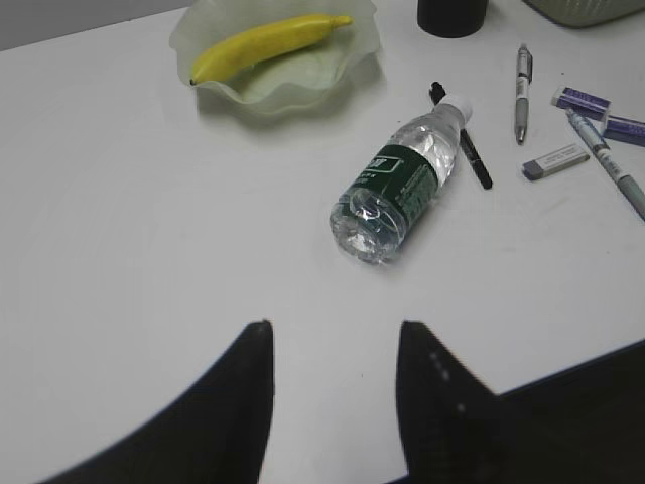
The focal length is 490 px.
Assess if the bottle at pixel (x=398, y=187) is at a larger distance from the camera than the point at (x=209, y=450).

Yes.

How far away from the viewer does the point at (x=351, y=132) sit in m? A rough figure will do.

About 0.49 meters.

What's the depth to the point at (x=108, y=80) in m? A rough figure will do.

About 0.56 meters.

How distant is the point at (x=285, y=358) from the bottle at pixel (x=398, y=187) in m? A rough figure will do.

About 0.15 meters.

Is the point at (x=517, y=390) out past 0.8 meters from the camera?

No.

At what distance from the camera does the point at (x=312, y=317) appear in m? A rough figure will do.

About 0.37 meters.

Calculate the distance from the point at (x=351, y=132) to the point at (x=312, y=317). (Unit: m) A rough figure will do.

About 0.20 meters.

